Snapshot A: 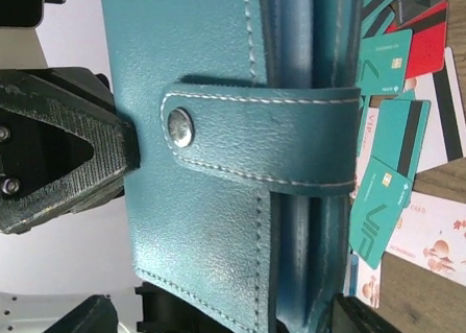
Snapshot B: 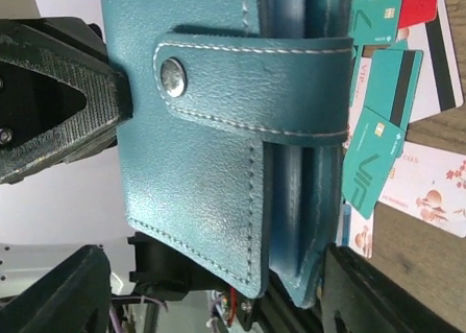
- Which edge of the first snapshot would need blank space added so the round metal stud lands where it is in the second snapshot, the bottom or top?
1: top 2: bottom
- 2: bottom
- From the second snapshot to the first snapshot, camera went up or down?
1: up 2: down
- 1: up
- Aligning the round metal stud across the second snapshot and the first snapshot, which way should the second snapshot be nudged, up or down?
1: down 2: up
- 1: down
